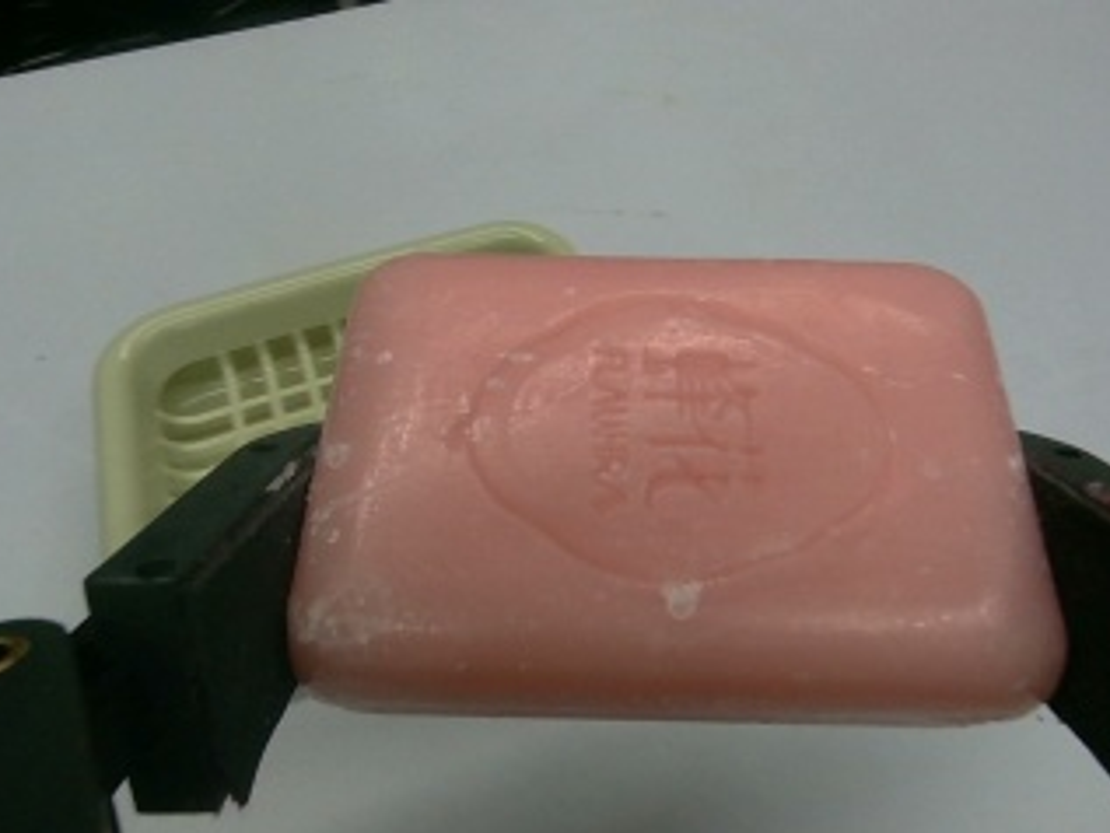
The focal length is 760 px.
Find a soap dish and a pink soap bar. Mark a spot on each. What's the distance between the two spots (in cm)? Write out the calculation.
Soap dish: pixel (215, 376), depth: about 19.6 cm
Pink soap bar: pixel (670, 512), depth: about 7.3 cm
Difference in the image plane: about 10.4 cm
Depth difference = 19.6 - 7.3 = 12.3 cm
Straight-line distance = sqrt(difference in the image plane^2 + depth difference^2) = sqrt(10.4^2 + 12.3^2) = 16.1 cm
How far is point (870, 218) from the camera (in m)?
0.262
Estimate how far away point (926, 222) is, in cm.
26.0
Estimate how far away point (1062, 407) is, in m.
0.215
